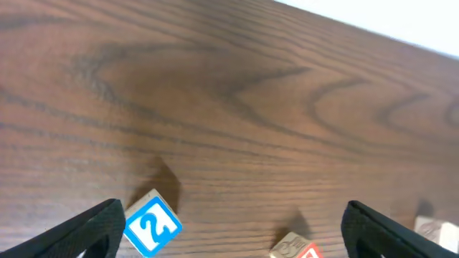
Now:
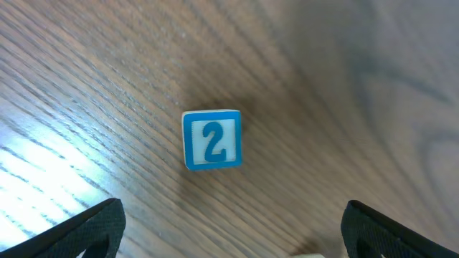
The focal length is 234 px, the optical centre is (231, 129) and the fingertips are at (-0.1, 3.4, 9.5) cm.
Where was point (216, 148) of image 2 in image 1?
[158, 229]
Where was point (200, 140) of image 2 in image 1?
[142, 232]
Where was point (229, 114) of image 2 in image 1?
[153, 201]
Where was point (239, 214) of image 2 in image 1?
[213, 250]
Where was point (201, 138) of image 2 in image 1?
[142, 231]
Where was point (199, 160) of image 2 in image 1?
[151, 246]
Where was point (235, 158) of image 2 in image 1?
[176, 226]
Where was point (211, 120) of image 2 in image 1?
[142, 215]
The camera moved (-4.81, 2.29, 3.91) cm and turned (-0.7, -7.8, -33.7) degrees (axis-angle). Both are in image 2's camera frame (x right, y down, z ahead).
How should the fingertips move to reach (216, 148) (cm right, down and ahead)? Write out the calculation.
In image 1: (158, 229)
Lens distortion: small
Corrected for the turn = (158, 229) rotated by (0.7, 7.8, 33.7) degrees = (151, 176)
Parallax in x = 151 - 216 = -65 px
Pixels from centre = 151 - 231 = -80 px
Depth = (focal length * move right - pixels from centre * move ahead) / parallax = (234 * (-4.81) - (-80) * 3.91) / (-65) = (-1125.54 - (-312.8)) / (-65) = -812.74 / (-65) = 12.5 cm
Right of the camera = (x - centre x) * depth / focal length = (216 - 231) * 12.5 / 234 = -0.8 cm
Down from the camera = (y - centre y) * depth / focal length = (148 - 129) * 12.5 / 234 = 1.0 cm
From the fingertips = (right, down, depth) - fingertips = (-0.8, 1.0, 12.5) - (-0.1, 3.4, 9.5) = (-0.7, -2.4, 3.0) cm
If I closed now, would that point be between the fingertips? no
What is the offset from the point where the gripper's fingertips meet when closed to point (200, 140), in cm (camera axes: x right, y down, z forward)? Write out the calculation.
In image 1: (142, 232)
Lens distortion: small
Corrected for the turn = (142, 232) rotated by (0.7, 7.8, 33.7) degrees = (137, 169)
Parallax in x = 137 - 200 = -63 px
Pixels from centre = 137 - 231 = -94 px
Depth = (focal length * move right - pixels from centre * move ahead) / parallax = (234 * (-4.81) - (-94) * 3.91) / (-63) = (-1125.54 - (-367.54)) / (-63) = -758 / (-63) = 12.0 cm
Right of the camera = (x - centre x) * depth / focal length = (200 - 231) * 12.0 / 234 = -1.6 cm
Down from the camera = (y - centre y) * depth / focal length = (140 - 129) * 12.0 / 234 = 0.6 cm
From the fingertips = (right, down, depth) - fingertips = (-1.6, 0.6, 12.0) - (-0.1, 3.4, 9.5) = (-1.5, -2.8, 2.5) cm
If I closed now, would that point be between the fingertips? no
